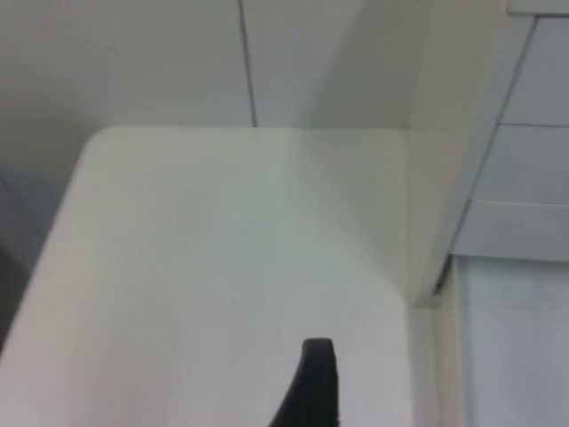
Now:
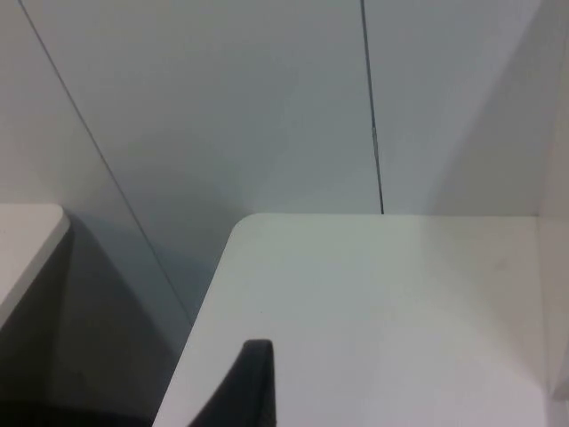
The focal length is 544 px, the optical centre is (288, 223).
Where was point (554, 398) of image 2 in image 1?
[414, 305]
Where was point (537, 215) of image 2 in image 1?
[406, 128]
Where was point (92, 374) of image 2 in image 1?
out of view
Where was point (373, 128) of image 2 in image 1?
[241, 30]
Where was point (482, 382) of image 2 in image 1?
[351, 297]
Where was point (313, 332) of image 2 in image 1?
[181, 257]
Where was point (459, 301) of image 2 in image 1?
[330, 217]
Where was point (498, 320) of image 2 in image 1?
[367, 235]
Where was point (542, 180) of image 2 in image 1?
[413, 91]
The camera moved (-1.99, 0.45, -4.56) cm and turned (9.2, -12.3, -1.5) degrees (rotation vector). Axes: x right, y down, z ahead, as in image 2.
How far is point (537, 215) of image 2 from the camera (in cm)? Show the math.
Same point in image 1: (406, 128)
Lens distortion: small
Corrected for the turn = (406, 128) rotated by (-9.2, 12.3, 1.5) degrees = (535, 218)
Shift in y = 218 - 215 = 3 px, too small to triangulate
Depth ~ 70.4 cm
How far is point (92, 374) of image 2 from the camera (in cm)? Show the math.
Same point in image 1: out of view, so can't triangulate
Depth ~ 133.0 cm
